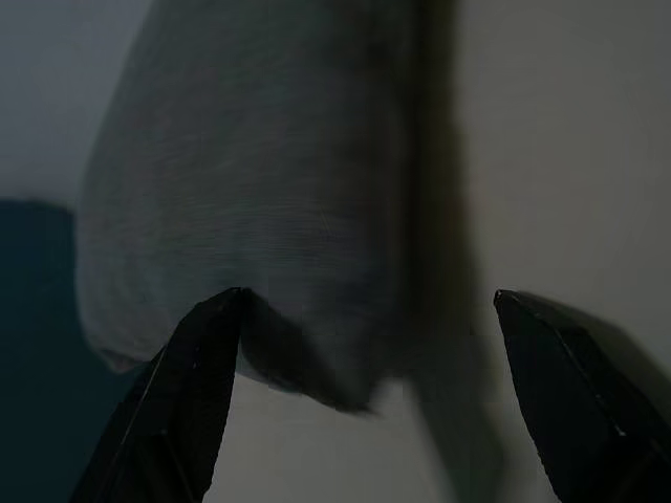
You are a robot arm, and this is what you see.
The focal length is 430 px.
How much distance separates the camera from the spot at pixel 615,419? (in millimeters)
Depth: 66 mm.

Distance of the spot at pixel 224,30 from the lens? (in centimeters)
The camera is 12.8 cm from the spot at pixel 224,30.

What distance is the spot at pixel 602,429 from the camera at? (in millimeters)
The camera is 68 mm from the spot at pixel 602,429.

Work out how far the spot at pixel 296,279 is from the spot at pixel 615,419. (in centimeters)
Around 6.4 cm, point to point.

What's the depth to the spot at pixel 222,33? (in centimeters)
That's 12.9 cm.

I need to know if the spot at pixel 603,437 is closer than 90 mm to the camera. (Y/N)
Y

